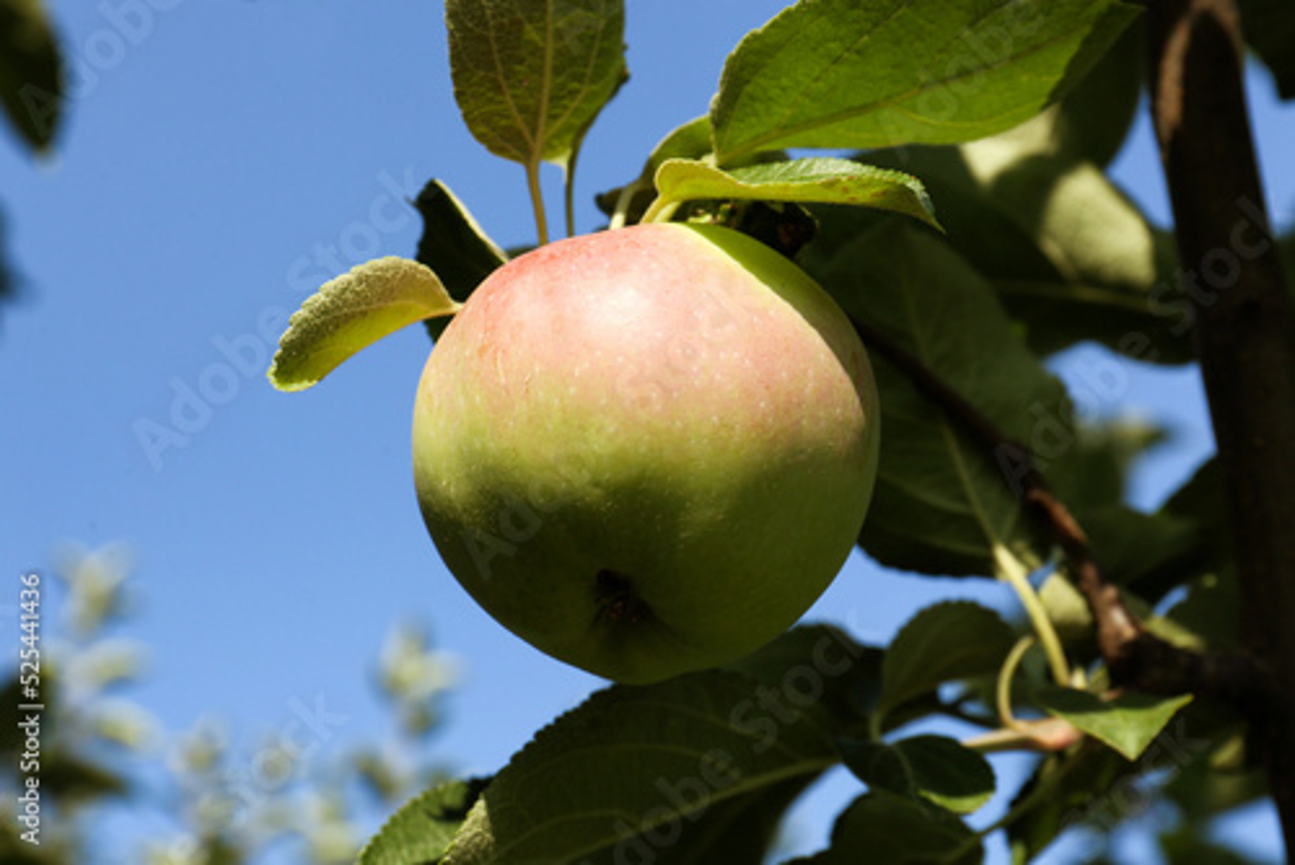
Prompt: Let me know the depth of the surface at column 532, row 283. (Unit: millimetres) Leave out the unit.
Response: 302

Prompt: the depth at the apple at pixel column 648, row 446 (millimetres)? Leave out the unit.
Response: 288

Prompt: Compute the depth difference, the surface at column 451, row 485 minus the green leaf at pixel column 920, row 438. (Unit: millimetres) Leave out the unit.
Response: -105

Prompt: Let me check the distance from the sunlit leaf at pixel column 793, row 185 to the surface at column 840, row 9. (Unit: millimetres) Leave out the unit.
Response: 38

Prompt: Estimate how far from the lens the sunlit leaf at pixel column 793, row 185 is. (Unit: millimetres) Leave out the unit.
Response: 296

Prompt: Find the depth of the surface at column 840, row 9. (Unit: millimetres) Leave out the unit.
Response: 317

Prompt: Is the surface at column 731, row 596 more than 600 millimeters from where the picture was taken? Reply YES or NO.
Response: NO.

